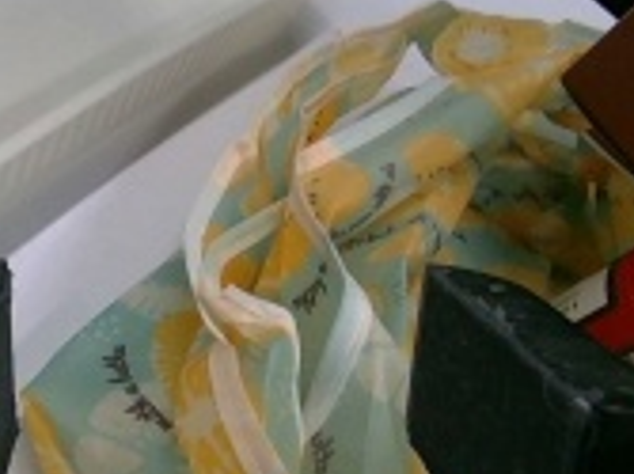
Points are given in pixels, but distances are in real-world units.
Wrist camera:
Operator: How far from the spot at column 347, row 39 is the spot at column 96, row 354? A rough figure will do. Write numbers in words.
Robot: Six inches
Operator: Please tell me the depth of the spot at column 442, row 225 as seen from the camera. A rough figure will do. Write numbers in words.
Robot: Ten inches
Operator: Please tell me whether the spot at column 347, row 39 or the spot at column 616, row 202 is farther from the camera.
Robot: The spot at column 616, row 202
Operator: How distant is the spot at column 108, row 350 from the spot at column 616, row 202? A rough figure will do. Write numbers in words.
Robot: Nine inches
